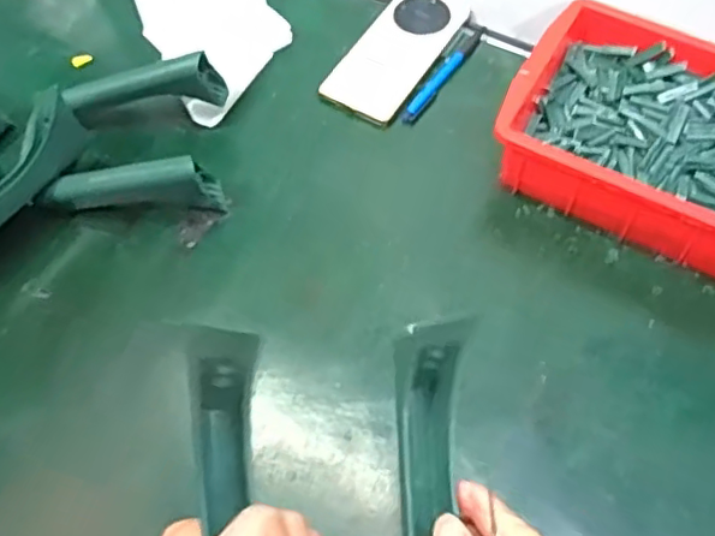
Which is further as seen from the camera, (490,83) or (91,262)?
(490,83)

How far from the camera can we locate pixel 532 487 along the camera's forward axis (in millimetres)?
459

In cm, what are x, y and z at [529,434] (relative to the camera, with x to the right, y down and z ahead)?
(11.8, 11.4, 47.7)

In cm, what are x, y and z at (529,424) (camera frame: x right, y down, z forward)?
(11.9, 10.8, 48.0)

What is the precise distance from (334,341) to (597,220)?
22.9 cm

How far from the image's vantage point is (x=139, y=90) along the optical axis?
0.57 meters

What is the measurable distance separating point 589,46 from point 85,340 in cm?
47.8

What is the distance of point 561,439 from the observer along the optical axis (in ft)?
1.55

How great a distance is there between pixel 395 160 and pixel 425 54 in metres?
0.12

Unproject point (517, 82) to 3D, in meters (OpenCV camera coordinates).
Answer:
(0.127, -0.147, 0.533)

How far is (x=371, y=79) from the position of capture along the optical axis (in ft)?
2.06

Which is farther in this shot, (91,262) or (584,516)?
(91,262)

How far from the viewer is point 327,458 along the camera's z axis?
476 mm

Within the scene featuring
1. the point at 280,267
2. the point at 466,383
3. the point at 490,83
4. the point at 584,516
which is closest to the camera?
the point at 584,516

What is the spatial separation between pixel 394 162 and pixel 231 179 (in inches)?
5.51

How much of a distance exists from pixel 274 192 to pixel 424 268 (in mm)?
143

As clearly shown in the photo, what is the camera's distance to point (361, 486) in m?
0.47

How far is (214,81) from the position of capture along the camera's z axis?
595 mm

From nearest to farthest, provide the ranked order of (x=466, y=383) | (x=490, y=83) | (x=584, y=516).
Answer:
(x=584, y=516) → (x=466, y=383) → (x=490, y=83)

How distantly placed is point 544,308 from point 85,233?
36.7 centimetres

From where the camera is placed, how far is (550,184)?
0.53 m

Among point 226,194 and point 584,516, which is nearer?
point 584,516

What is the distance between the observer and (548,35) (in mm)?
557
